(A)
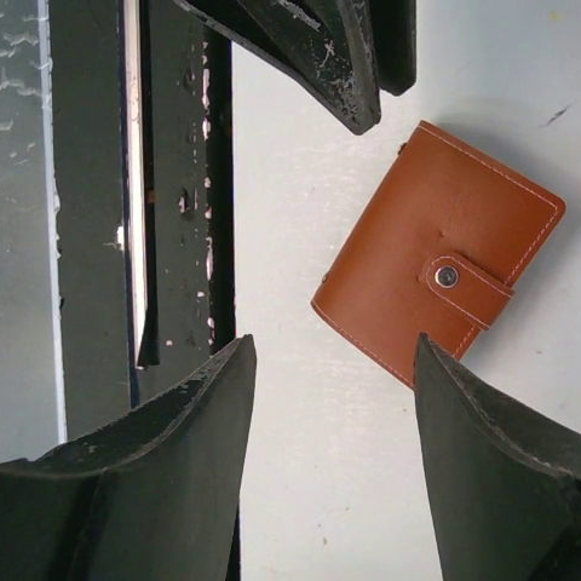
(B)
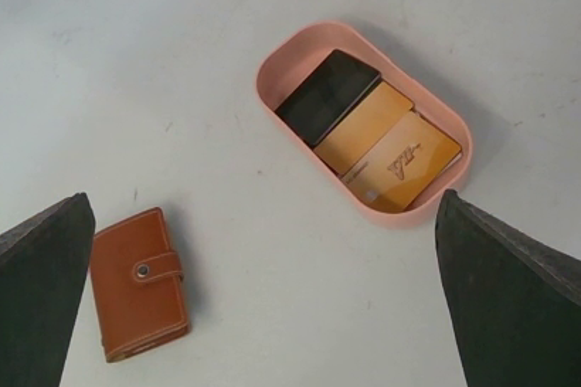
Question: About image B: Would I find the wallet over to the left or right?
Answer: left

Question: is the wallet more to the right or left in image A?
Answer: right

